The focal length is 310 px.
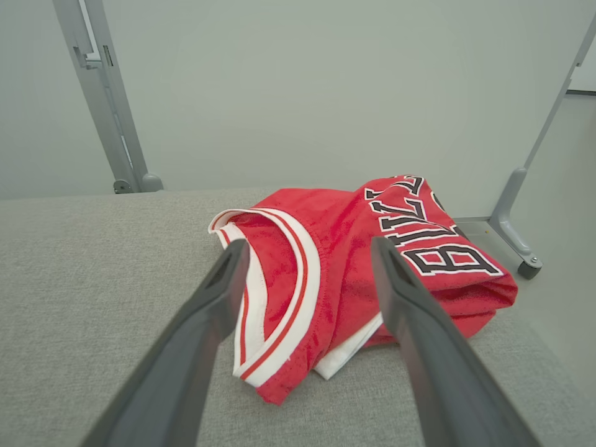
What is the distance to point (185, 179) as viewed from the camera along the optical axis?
68.1 cm

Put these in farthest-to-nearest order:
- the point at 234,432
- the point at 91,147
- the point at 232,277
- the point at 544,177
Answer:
the point at 544,177 > the point at 91,147 > the point at 234,432 > the point at 232,277

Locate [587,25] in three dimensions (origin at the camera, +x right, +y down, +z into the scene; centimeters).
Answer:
(58.8, -40.2, 57.6)

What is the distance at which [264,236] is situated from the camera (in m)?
0.28

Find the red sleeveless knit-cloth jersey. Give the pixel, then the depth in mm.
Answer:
[336, 274], 238 mm

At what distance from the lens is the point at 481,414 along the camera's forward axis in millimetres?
55

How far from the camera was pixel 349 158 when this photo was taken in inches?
27.90

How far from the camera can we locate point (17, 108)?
52.1 cm

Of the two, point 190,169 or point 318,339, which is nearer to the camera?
point 318,339

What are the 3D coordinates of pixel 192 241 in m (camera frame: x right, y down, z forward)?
(-0.110, 0.019, 0.317)

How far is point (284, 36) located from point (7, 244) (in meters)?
0.49

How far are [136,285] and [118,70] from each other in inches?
17.40

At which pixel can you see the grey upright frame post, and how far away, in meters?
(102, 93), 0.534 meters

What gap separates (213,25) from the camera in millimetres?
496

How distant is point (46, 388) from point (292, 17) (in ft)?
1.89

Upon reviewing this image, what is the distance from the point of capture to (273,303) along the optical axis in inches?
8.98

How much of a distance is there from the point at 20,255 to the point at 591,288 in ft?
5.70

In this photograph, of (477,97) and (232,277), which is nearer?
(232,277)

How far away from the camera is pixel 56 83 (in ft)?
1.66
